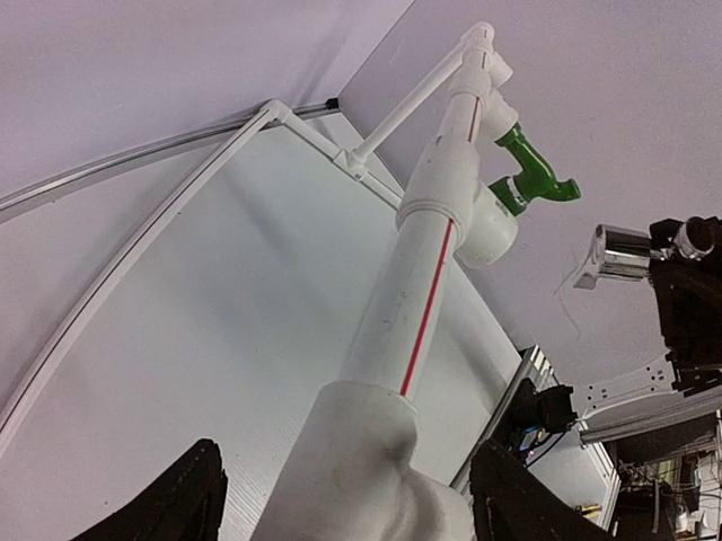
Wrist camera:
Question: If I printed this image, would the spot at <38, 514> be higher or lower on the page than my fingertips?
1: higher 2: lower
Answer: 2

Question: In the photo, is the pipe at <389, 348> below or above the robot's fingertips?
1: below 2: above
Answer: 2

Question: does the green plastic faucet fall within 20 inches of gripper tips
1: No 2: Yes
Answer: 2

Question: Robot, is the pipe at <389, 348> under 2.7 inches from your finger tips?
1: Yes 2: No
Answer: 1

